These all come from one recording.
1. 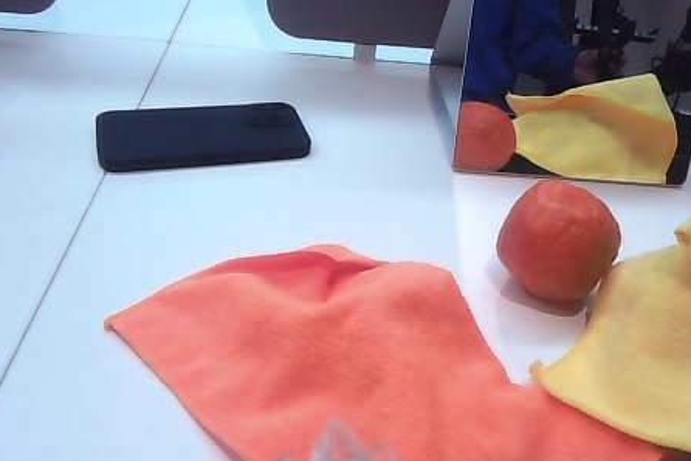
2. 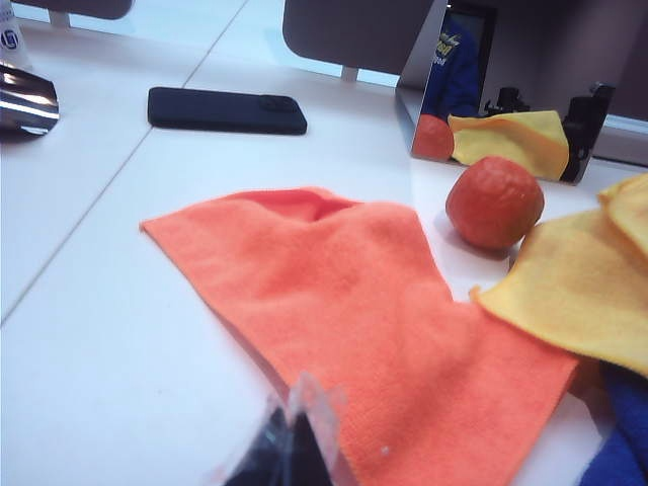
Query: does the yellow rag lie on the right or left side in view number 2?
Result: right
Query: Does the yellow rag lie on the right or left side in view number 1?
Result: right
